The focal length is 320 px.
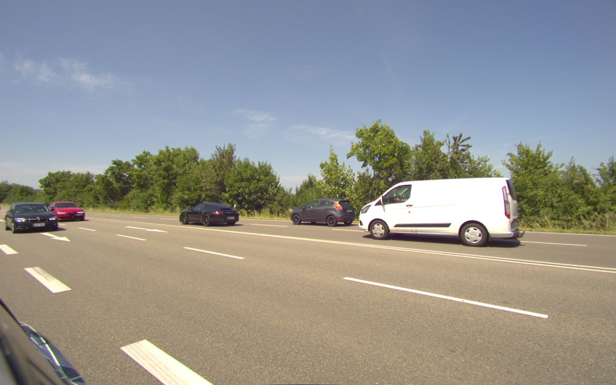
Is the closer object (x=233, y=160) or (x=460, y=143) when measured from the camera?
(x=460, y=143)

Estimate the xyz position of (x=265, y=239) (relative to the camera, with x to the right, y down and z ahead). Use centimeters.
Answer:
(-137, 171, 1165)

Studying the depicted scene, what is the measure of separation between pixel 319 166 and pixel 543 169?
14746 mm

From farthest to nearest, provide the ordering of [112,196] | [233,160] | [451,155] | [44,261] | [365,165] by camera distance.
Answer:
1. [112,196]
2. [233,160]
3. [365,165]
4. [451,155]
5. [44,261]

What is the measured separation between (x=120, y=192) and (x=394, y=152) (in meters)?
55.5

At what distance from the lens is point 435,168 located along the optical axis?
67.7 ft

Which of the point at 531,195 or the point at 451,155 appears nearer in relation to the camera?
the point at 531,195

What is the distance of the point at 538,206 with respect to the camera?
27.1 feet

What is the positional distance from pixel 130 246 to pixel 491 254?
1078cm

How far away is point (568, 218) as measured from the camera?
7.95 meters

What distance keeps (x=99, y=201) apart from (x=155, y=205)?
1048 inches

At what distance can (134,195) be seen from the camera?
5168 centimetres

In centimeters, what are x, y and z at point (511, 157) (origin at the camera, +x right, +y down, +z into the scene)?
(1300, -206, 2002)

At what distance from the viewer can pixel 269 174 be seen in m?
33.9

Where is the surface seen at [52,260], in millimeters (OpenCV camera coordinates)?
(-6423, 1736, 8207)

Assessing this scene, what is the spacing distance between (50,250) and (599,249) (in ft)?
52.1

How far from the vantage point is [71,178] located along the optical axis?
78.7 metres

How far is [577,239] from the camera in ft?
26.2

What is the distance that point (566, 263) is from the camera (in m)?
6.80

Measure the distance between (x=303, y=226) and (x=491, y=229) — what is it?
11.0m

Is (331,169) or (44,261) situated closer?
(44,261)

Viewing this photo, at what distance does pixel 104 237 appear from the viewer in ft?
44.1

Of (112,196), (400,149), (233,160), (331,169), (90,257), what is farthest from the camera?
(112,196)
